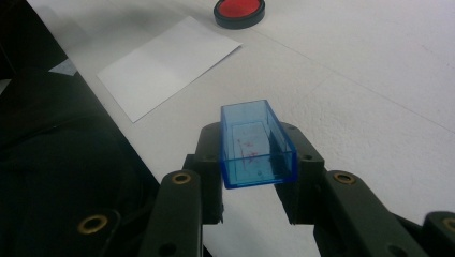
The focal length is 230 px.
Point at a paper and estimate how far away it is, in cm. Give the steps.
Pixel: (149, 75)
Opposite edges: (115, 98), (210, 31)
Apparent size = √((210 - 115)² + (98 - 31)²) = 116 px
Physical size ≈ 14.7 cm
Distance from the camera = focal length × physical size / apparent size = 230 × 14.7 / 116 = 29.1 cm
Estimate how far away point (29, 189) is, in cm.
21.5
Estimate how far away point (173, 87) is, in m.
0.26
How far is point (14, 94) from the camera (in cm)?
31.6
